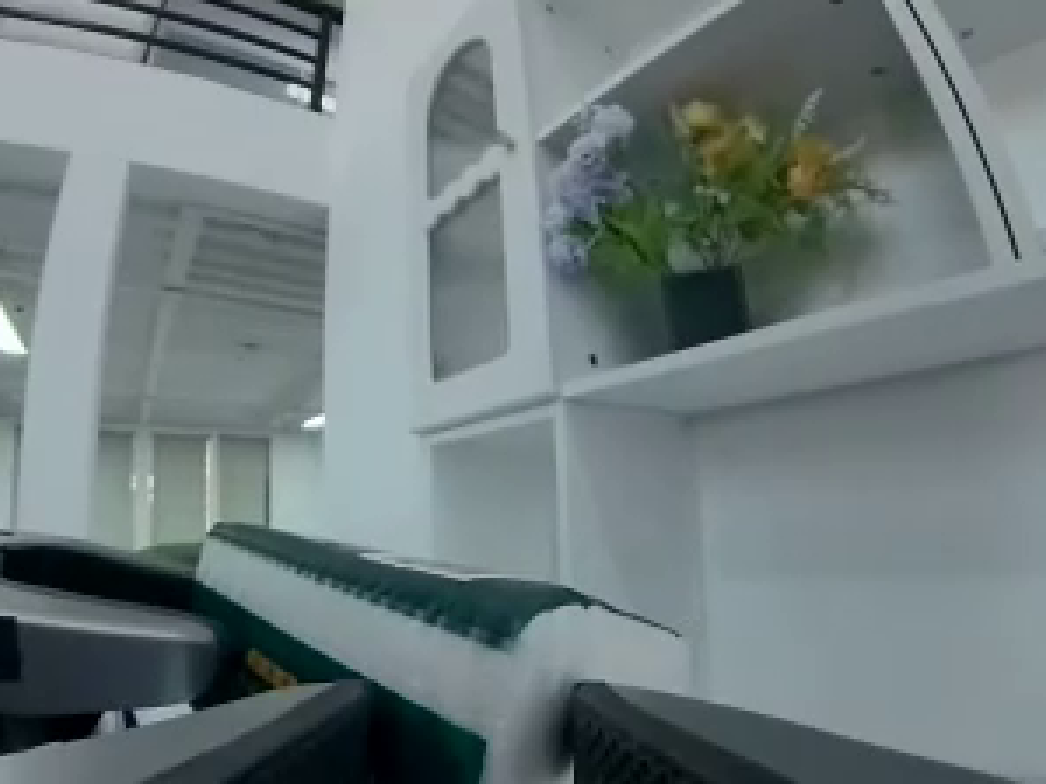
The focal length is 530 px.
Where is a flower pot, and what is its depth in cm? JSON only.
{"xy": [708, 306], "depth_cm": 53.5}
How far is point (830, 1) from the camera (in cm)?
36.3
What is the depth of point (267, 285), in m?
2.743
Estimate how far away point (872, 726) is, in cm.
45.5
